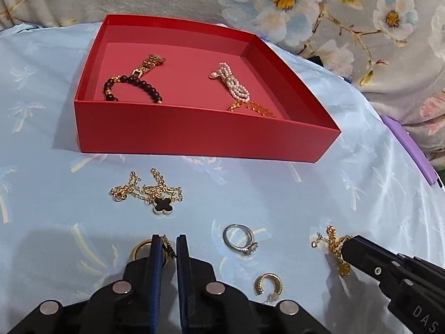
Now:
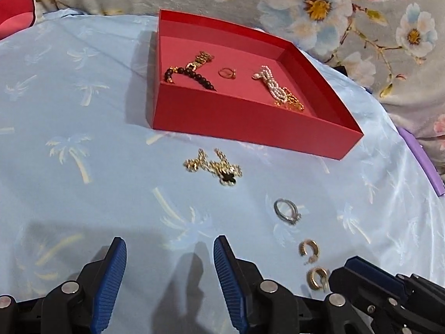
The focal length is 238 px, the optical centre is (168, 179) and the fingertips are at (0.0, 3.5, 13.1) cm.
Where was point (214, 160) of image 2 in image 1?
[148, 184]
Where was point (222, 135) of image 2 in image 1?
[164, 151]
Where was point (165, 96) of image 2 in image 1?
[89, 114]
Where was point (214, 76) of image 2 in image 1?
[162, 81]
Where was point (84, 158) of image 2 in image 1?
[6, 194]
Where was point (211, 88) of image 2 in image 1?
[154, 96]
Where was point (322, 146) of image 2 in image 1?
[291, 150]
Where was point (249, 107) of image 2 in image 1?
[195, 115]
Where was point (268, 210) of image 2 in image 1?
[214, 240]
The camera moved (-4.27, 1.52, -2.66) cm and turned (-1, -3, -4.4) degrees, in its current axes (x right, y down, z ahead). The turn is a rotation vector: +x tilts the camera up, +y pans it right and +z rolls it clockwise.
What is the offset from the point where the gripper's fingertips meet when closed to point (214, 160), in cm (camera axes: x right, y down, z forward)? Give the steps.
Same point in image 1: (148, 184)
Lens distortion: small
Without the rotation = (148, 184) rotated by (1, 3, 4.4) degrees = (160, 179)
Shift in x = 160 − 214 = -54 px
Pixels from centre = 160 − 168 = -8 px
Depth = (focal length × move right − pixels from centre × move ahead) ÷ shift = (238 × (-4.27) − (-8) × (-2.66)) ÷ (-54) = (-1016.26 − 21.28) ÷ (-54) = -1037.54 ÷ (-54) = 19.2 cm
Right of the camera = (x − centre x) × depth ÷ focal length = (214 − 168) × 19.2 ÷ 238 = 3.7 cm
Down from the camera = (y − centre y) × depth ÷ focal length = (160 − 179) × 19.2 ÷ 238 = -1.5 cm
Offset = (right, down, depth) − fingertips = (3.7, -1.5, 19.2) − (0.0, 3.5, 13.1) = (3.7, -5.0, 6.1) cm
Would the fingertips close on that exact spot? no
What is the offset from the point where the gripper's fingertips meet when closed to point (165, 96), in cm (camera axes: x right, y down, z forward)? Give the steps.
Same point in image 1: (89, 114)
Lens distortion: too large to triangulate
Estimated depth ≈ 17.6 cm
Right of the camera ≈ -0.2 cm
Down from the camera ≈ -6.4 cm
Offset = (right, down, depth) − fingertips = (-0.2, -6.4, 17.6) − (0.0, 3.5, 13.1) = (-0.2, -9.9, 4.5) cm
Would the fingertips close on that exact spot? no
